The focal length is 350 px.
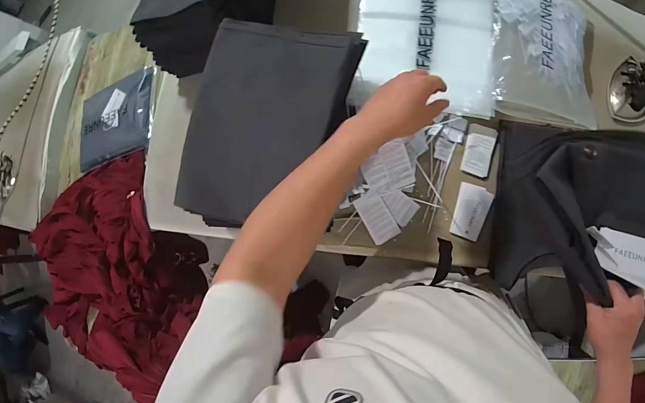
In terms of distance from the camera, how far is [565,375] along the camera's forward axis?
2.132 ft

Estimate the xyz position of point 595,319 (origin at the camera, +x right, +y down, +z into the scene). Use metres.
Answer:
(0.354, 0.150, 0.328)

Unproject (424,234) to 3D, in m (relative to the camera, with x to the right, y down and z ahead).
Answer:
(0.204, 0.064, 0.664)

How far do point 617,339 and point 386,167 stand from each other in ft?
1.62

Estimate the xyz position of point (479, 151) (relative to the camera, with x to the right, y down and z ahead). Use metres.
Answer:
(0.312, -0.110, 0.644)

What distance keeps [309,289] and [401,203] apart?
0.92 metres

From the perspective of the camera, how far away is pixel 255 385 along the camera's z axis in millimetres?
245

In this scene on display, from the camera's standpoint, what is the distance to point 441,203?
661 mm

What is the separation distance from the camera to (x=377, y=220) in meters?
0.68

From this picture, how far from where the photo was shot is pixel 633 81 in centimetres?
52.2

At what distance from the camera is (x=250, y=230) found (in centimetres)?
37.3

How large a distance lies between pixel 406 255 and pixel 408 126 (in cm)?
32.6

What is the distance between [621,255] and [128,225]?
1022 mm

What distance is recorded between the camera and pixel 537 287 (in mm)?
1301

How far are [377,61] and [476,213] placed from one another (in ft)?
1.23

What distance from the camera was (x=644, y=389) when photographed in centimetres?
55.5

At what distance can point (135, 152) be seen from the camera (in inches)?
35.18

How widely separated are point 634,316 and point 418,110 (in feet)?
1.31
